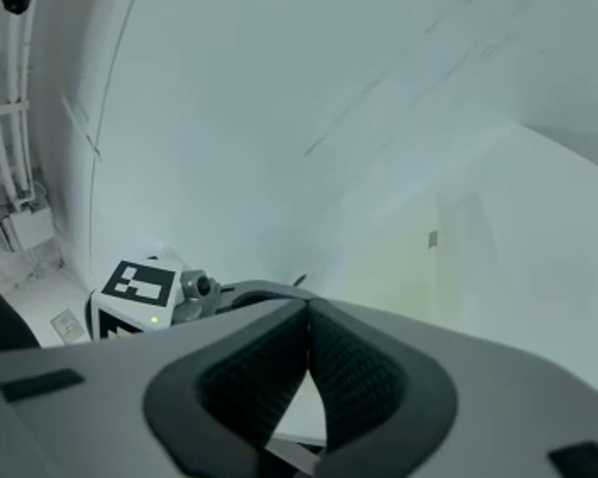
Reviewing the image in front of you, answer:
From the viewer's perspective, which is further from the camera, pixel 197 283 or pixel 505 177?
pixel 505 177

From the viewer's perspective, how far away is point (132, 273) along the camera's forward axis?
0.207 metres

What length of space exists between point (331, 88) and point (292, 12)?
25.3cm

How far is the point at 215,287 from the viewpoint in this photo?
0.254 m

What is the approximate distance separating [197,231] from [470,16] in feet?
4.409

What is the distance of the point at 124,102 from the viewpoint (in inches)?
42.30

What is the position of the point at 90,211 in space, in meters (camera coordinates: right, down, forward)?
(-1.945, -0.170, 2.052)

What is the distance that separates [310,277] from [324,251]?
0.103m

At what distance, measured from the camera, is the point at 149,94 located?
0.951 m

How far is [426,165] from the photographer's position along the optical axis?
23.80 inches

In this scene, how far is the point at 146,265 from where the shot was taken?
224 mm

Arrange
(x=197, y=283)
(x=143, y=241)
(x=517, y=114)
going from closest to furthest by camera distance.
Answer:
(x=197, y=283) < (x=517, y=114) < (x=143, y=241)

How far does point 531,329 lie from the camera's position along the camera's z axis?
182 millimetres

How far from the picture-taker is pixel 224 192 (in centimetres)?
101.6

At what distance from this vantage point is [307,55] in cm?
58.6

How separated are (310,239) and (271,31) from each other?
0.701 meters

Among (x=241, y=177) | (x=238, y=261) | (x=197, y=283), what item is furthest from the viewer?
(x=238, y=261)

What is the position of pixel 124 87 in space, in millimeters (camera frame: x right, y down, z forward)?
(-912, -720, 1019)

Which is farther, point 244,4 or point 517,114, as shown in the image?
point 244,4

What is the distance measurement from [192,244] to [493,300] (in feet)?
4.437

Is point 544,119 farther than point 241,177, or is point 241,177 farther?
point 241,177

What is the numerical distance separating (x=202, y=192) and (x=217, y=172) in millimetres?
162

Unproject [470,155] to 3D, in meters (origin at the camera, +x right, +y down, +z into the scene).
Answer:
(0.430, -0.194, 0.537)
